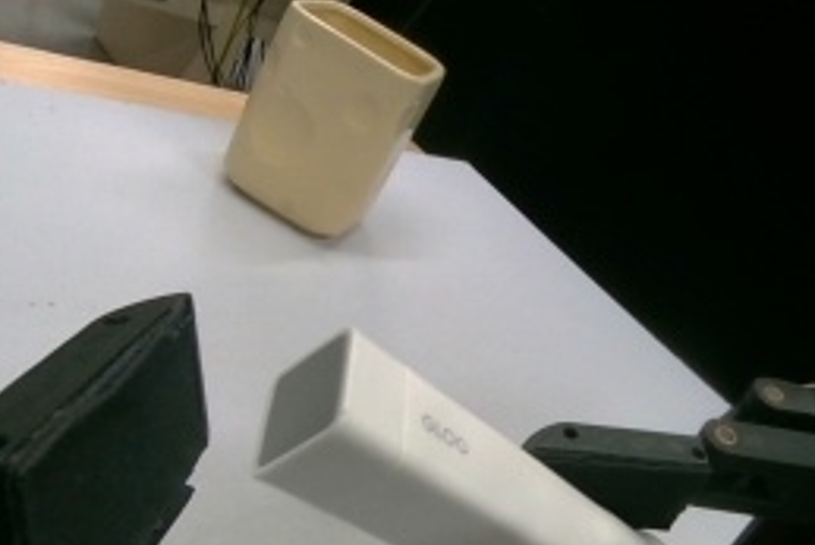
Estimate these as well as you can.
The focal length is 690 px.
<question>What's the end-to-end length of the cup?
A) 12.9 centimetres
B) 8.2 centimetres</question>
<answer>A</answer>
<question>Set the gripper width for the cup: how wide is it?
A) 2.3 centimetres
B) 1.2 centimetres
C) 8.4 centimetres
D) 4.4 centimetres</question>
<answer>C</answer>
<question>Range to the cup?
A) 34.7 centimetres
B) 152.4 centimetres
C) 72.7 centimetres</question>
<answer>A</answer>
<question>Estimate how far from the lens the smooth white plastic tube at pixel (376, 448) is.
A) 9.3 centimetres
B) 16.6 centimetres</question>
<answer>A</answer>
